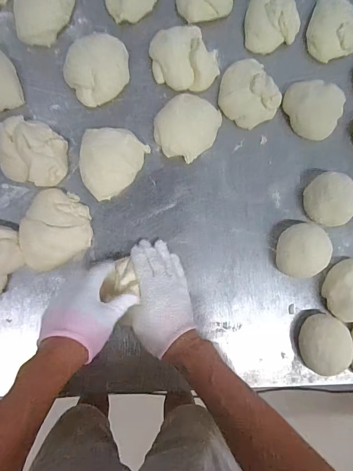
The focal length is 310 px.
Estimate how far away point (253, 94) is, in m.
0.529
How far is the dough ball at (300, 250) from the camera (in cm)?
53.9
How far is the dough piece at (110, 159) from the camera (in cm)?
51.3
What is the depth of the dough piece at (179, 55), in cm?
53.6
